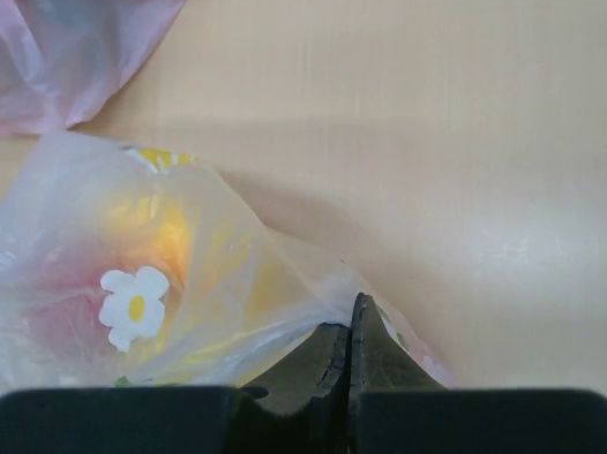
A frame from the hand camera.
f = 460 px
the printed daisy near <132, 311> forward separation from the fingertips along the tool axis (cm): 6.3
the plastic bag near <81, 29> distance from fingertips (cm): 29.6
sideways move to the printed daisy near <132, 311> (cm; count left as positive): 13.3
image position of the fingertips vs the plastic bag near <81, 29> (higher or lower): lower
